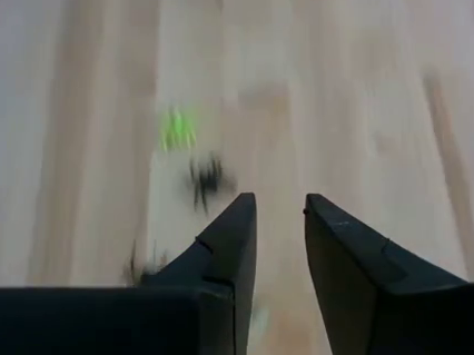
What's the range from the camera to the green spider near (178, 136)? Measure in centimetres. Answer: 23.3
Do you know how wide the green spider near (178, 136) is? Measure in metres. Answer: 0.023
